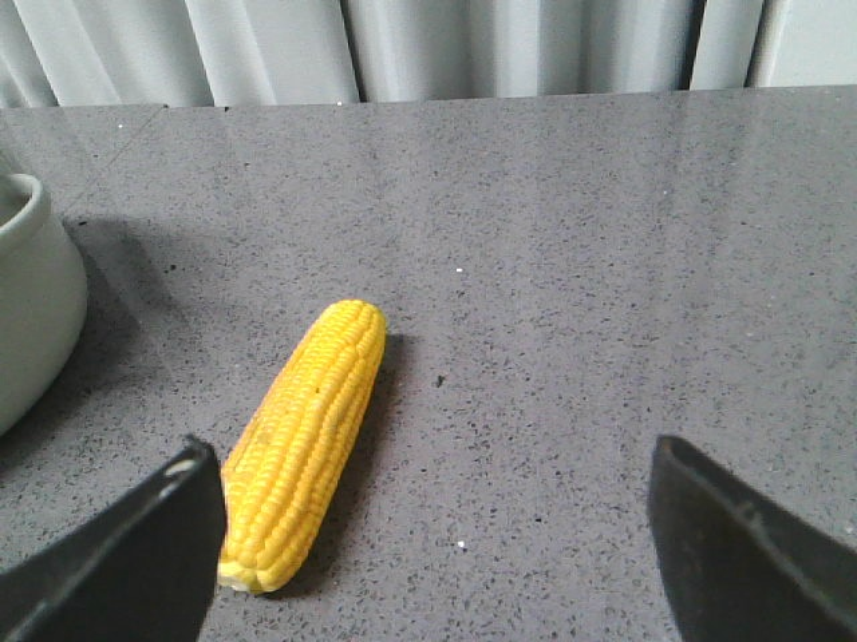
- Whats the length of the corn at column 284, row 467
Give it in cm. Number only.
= 15.1
